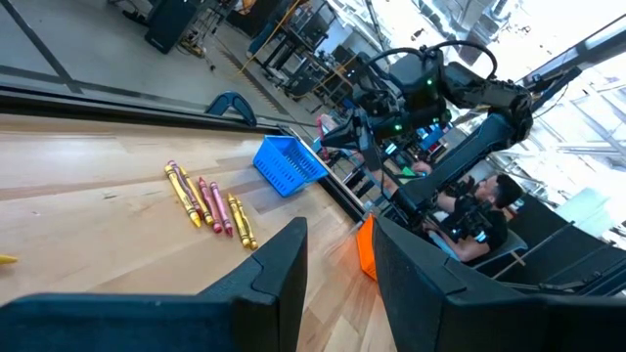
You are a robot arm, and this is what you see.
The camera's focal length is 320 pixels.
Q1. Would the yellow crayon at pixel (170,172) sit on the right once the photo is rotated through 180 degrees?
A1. yes

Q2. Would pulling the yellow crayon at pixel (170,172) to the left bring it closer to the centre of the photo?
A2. no

